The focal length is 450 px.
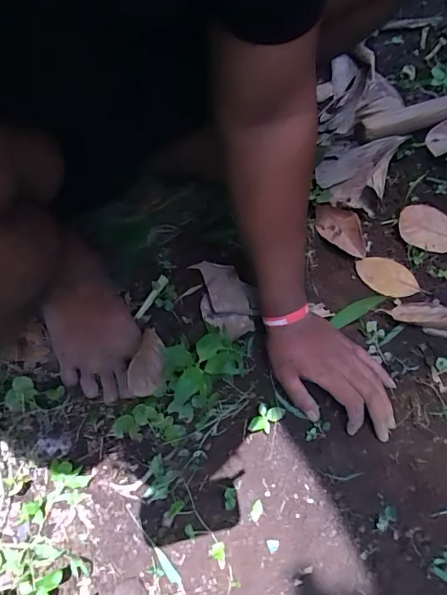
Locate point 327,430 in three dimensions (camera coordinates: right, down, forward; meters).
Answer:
(0.122, 0.157, 0.534)

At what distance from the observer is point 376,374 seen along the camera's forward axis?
0.541 m

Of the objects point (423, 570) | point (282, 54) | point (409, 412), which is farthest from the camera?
point (409, 412)

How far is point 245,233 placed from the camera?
0.472m

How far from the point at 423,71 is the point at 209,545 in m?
0.795

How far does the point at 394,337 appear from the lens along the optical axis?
582 mm

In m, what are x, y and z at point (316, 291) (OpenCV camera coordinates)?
(0.126, -0.008, 0.618)

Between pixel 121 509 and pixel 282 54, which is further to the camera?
pixel 121 509

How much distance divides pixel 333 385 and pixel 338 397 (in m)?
0.014

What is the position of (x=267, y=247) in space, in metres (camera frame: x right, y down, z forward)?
(0.047, -0.053, 0.483)

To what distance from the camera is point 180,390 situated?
50.4 centimetres

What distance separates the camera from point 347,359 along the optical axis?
1.749 ft

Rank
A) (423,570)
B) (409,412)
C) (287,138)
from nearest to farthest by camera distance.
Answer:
(287,138) → (423,570) → (409,412)

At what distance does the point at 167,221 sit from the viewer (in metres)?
0.627

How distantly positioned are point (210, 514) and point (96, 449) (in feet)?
0.490

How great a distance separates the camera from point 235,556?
48.8cm

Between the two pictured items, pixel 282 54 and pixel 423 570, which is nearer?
pixel 282 54

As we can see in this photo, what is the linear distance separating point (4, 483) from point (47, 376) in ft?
0.418

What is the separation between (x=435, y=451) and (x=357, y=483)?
97 millimetres

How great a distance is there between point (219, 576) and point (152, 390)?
0.210m

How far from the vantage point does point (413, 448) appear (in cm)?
52.3

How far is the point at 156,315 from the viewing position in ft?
1.969

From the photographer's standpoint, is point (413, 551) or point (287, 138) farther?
point (413, 551)
